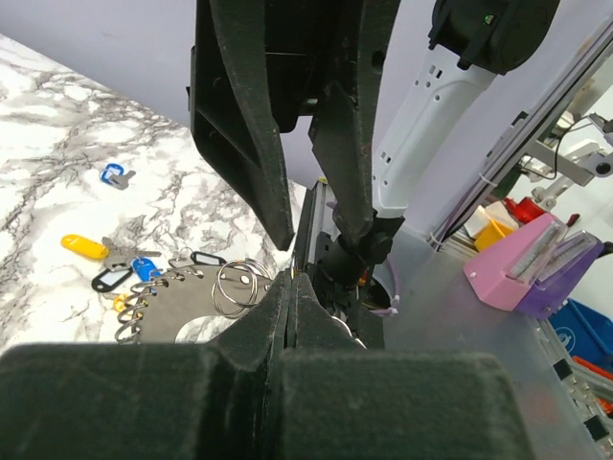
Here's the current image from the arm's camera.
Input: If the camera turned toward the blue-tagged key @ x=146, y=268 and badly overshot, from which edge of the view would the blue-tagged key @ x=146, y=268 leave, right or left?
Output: right
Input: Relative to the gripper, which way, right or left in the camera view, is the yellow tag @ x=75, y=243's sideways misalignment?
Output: left
